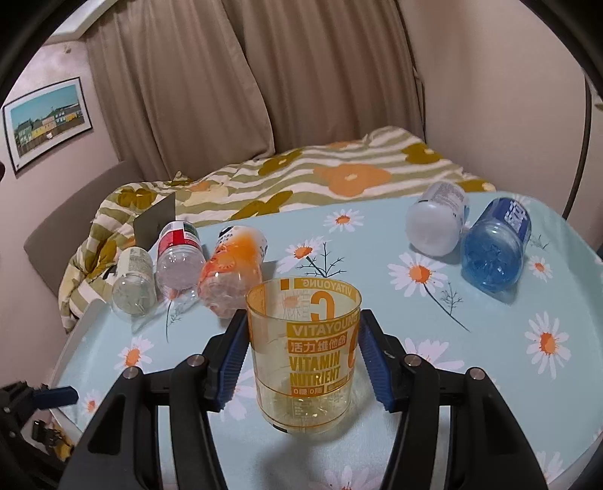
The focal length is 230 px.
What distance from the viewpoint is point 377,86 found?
3.721 ft

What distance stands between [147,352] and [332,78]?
1539 millimetres

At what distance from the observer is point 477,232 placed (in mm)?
158

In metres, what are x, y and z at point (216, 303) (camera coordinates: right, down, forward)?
(-0.076, 0.042, 0.194)

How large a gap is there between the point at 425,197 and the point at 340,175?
69.6cm

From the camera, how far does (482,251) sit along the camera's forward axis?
0.156 meters

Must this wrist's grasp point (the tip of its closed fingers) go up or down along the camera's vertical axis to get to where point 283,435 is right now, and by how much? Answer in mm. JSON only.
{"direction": "down", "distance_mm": 86}

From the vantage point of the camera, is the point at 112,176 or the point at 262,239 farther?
the point at 112,176

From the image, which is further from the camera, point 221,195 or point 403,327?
point 221,195

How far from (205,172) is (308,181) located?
3.532 feet

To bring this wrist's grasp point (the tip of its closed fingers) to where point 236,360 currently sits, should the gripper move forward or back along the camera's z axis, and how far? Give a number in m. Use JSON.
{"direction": "back", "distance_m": 0.043}

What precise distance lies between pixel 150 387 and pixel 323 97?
154.1 centimetres

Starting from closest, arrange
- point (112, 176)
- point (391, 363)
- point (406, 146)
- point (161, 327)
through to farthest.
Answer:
point (391, 363)
point (161, 327)
point (406, 146)
point (112, 176)

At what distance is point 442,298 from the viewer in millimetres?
177

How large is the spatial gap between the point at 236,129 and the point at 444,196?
142.3cm

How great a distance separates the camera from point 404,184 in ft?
2.294

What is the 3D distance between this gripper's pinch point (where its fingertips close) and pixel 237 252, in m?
0.105

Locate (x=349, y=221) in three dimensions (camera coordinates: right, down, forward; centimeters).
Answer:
(6.2, -4.6, 29.7)

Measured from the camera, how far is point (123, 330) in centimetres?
23.1

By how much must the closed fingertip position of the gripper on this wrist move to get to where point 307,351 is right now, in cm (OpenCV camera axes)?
(0.1, 0.2, -4.0)

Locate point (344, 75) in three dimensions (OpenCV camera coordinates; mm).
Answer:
(260, -1118, 1093)

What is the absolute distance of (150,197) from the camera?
1.009m

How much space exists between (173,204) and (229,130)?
0.730m

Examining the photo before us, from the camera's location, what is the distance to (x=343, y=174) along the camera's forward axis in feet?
2.795

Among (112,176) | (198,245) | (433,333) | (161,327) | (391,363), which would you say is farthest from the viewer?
(112,176)

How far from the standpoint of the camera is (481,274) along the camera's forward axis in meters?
0.165

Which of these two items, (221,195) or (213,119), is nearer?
(221,195)
